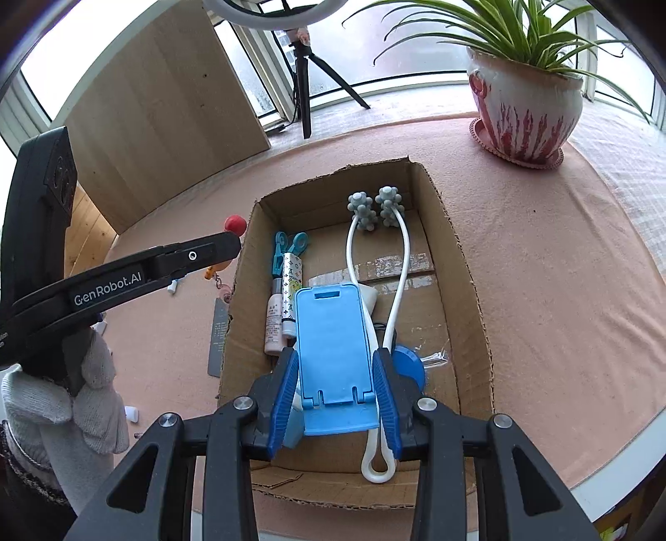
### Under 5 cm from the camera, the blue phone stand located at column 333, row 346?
no

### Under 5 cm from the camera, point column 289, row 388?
no

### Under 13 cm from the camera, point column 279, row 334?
no

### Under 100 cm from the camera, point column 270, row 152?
yes

